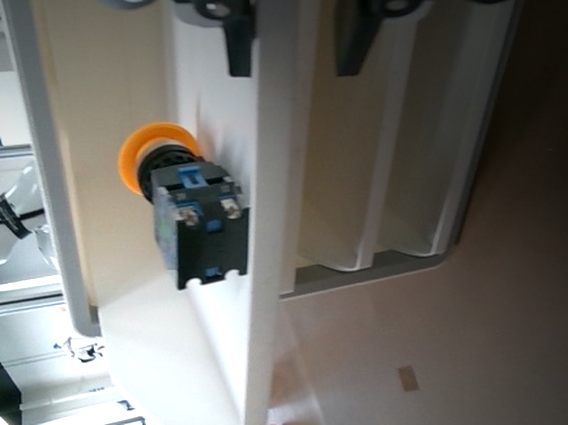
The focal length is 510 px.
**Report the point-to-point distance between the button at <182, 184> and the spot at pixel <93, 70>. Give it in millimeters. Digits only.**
103

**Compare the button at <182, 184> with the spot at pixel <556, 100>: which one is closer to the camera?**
button at <182, 184>

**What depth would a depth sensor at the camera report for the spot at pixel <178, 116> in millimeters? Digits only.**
278

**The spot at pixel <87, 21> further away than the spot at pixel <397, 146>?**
no

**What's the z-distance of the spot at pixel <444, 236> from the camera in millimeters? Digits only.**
390

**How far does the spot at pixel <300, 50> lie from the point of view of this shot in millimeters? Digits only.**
258

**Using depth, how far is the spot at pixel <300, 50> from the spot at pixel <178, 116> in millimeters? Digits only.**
75

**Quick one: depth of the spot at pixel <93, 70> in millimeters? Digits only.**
264

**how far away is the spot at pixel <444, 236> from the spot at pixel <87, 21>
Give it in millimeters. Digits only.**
284

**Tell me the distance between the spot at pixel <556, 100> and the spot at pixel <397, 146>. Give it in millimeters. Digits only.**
108

